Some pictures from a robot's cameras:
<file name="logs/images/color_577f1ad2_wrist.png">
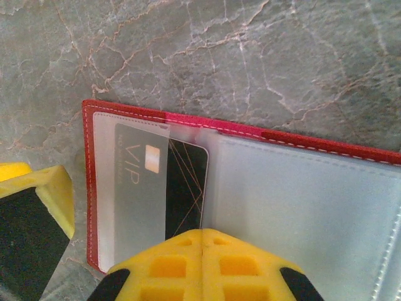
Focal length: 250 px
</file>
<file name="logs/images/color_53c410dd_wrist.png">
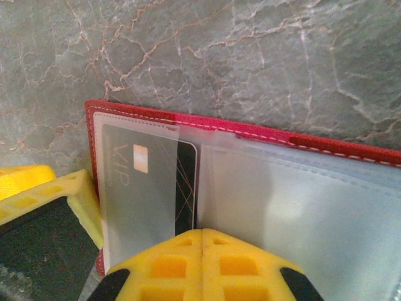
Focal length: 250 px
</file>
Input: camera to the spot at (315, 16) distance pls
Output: 6.2 cm
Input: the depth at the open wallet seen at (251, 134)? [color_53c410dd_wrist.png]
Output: 7.7 cm
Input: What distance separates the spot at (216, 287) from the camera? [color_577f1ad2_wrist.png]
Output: 5.6 cm
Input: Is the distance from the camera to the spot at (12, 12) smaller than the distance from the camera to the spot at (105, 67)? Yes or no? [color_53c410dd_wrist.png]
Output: no
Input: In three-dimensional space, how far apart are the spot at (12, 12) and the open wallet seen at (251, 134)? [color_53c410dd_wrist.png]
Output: 17.1 cm
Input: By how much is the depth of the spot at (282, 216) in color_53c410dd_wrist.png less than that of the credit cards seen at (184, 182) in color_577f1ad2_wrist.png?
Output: 2.2 cm
